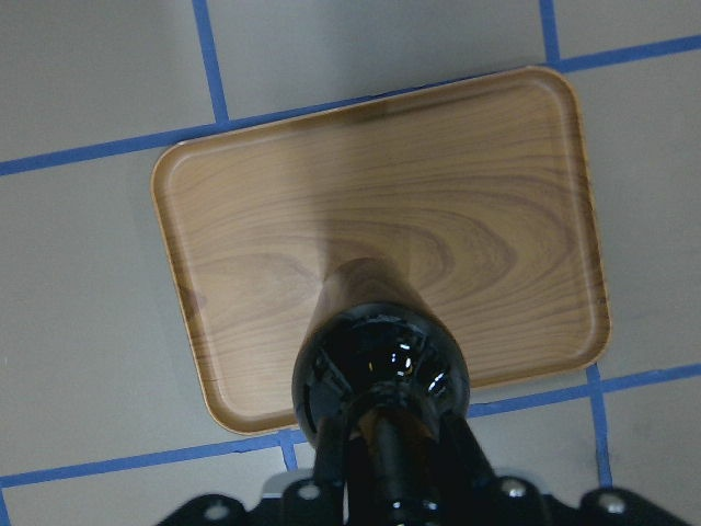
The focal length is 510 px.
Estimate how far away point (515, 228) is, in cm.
37.5
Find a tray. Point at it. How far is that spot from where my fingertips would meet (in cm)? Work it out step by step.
Where the fingertips would meet: at (392, 447), depth ≈ 16.0 cm
Tray: at (456, 181), depth ≈ 37.2 cm
Ahead = object depth - fingertip depth = 37.2 - 16.0 = 21.2 cm
Right of the fingertips ≈ 6.2 cm
Down from the fingertips ≈ -11.8 cm
Straight-line distance = √(ahead² + right² + down²) = √(21.2² + 6.2² + (-11.8)²) = 25.0 cm
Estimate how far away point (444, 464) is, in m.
0.139
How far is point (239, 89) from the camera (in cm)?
36.8
